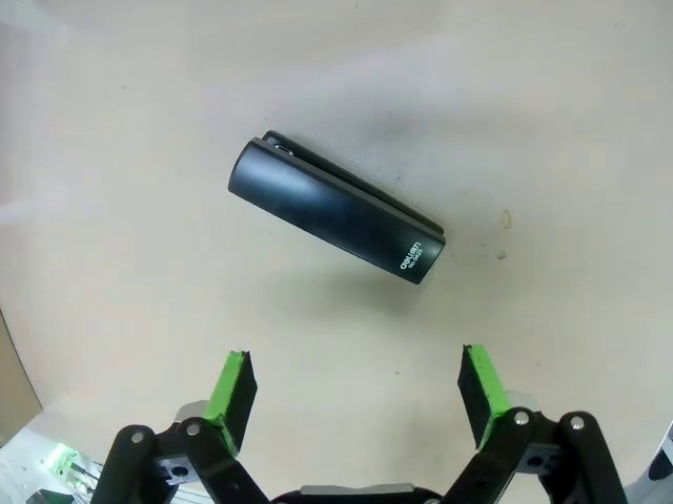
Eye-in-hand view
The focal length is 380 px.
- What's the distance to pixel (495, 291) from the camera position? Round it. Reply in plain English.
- In this image, the depth of pixel (495, 291) is roughly 9 inches.
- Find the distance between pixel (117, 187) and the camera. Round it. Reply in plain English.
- Pixel (117, 187) appears at a camera distance of 10 inches.
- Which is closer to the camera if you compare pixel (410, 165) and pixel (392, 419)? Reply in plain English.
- Of the two, pixel (410, 165) and pixel (392, 419), the one nearest the camera is pixel (410, 165).
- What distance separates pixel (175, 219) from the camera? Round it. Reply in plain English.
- Looking through the camera, pixel (175, 219) is about 10 inches away.
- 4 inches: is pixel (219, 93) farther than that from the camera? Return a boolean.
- true
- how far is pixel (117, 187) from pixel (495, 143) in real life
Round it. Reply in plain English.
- The distance separating pixel (495, 143) and pixel (117, 187) is roughly 10 inches.
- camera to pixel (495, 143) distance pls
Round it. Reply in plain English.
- The distance between the lens and pixel (495, 143) is 8 inches.
